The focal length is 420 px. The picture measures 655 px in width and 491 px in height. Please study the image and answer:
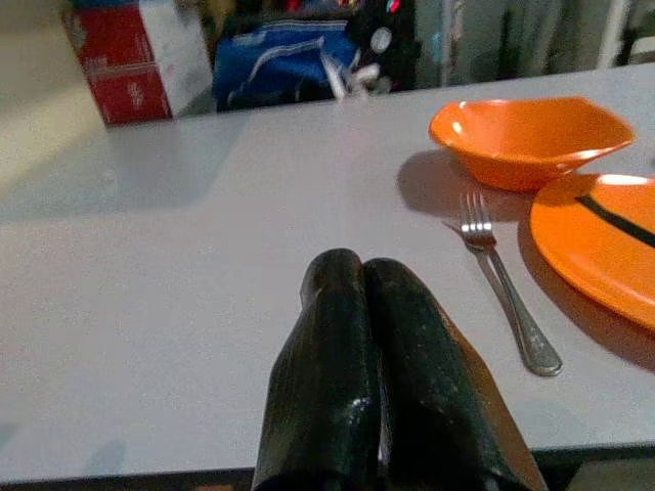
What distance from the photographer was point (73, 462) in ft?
0.702

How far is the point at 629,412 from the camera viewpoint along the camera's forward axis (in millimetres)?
202

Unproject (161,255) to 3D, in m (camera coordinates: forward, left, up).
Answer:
(0.369, 0.148, -0.013)

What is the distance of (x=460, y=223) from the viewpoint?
0.350 metres

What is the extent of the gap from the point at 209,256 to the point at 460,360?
12.58 inches

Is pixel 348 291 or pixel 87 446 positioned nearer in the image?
pixel 348 291

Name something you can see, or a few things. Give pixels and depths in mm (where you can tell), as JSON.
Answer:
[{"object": "orange plate", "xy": [603, 252], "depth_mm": 294}, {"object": "orange bowl", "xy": [527, 131]}, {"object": "metal fork", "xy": [523, 320], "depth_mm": 251}]

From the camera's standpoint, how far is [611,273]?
275 mm

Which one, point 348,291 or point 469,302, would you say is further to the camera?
point 469,302

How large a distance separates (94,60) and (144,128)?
0.452 feet

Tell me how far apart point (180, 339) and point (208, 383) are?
0.154ft

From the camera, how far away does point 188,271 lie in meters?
0.342

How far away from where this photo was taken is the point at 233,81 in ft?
2.576

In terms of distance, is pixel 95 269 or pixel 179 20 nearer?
pixel 95 269

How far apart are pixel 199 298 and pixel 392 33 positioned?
0.815 meters

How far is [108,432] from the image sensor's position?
22.6 cm

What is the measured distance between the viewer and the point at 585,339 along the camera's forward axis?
238 millimetres

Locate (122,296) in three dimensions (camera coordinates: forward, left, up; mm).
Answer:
(325, 161, -43)
